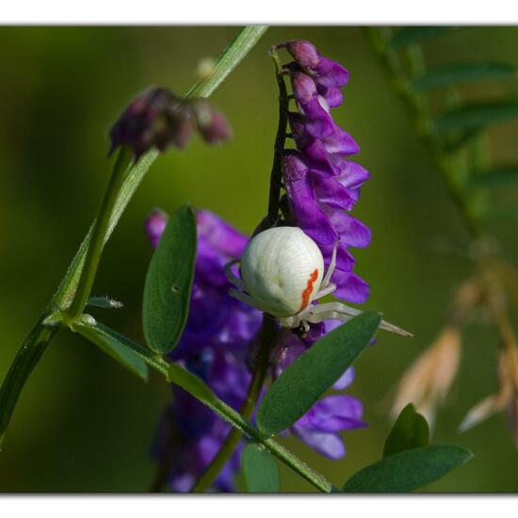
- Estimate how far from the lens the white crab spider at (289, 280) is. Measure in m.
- 0.187m
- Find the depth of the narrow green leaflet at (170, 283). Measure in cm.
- 18.2cm
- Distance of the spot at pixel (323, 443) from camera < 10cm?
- No
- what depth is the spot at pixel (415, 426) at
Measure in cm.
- 18.7cm
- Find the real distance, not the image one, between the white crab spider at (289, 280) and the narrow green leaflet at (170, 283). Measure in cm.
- 1.5cm
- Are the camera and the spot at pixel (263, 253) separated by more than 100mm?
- Yes
